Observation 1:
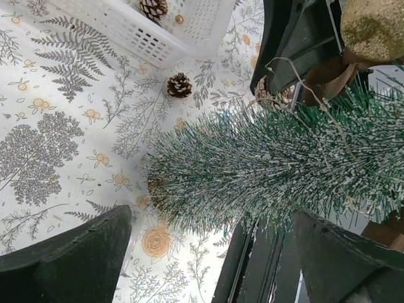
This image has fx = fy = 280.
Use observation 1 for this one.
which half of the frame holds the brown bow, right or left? Right
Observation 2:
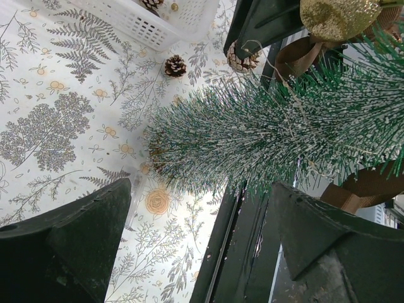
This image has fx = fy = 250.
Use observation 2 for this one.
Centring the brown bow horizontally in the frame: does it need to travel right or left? Left
